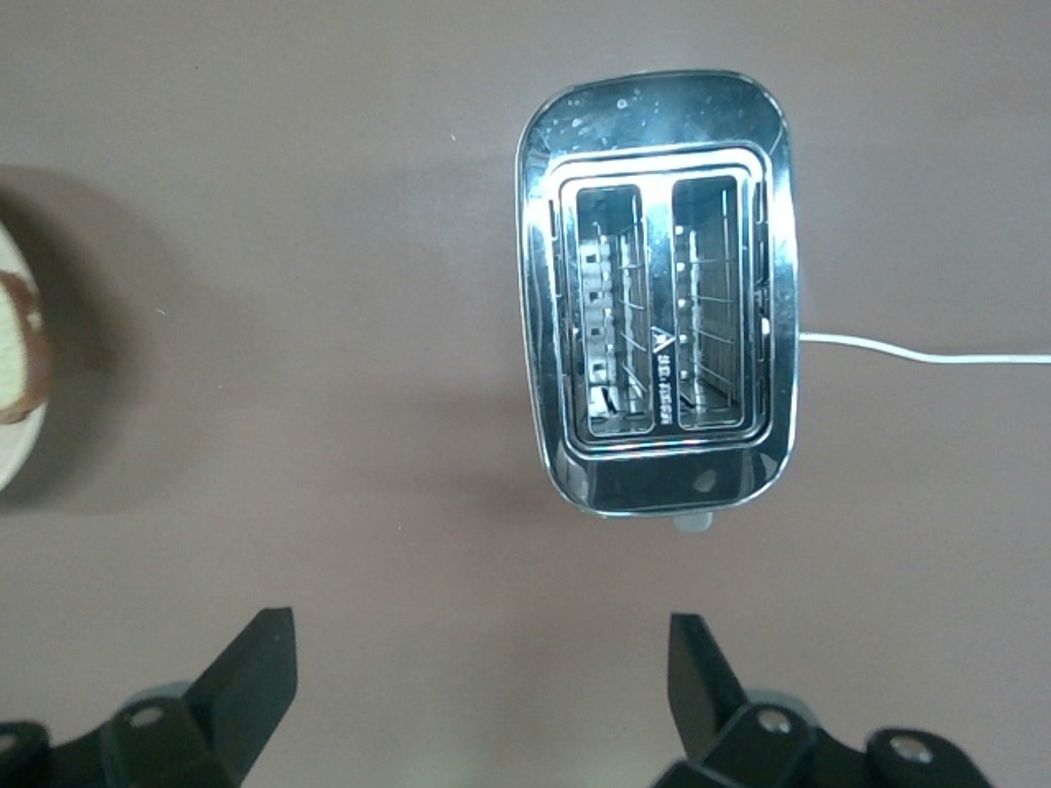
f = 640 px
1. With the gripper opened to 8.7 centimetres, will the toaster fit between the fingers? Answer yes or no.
no
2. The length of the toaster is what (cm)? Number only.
24.9
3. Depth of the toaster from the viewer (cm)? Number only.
37.2
